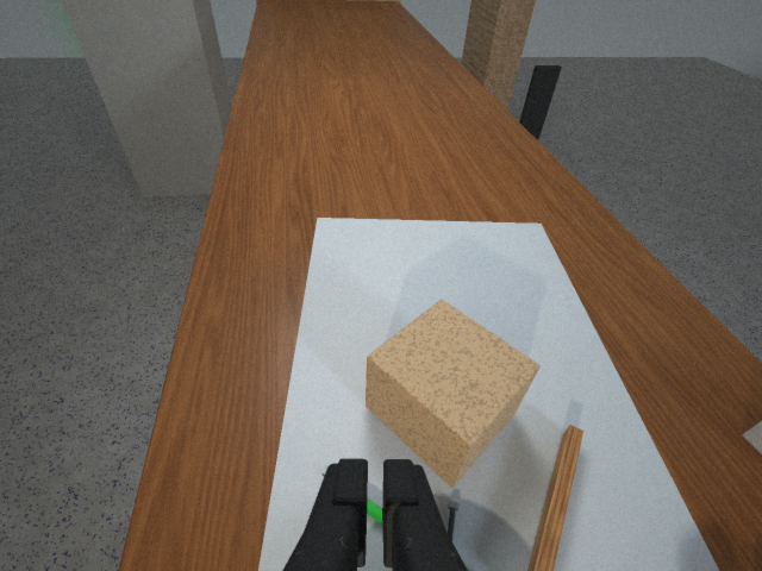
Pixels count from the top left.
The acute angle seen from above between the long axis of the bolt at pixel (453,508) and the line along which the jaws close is 76 degrees.
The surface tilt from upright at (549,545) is 90 degrees.
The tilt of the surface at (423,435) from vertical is 0 degrees.
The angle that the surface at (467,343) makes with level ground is 0 degrees.
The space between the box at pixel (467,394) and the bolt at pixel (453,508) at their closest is 0.010 m.
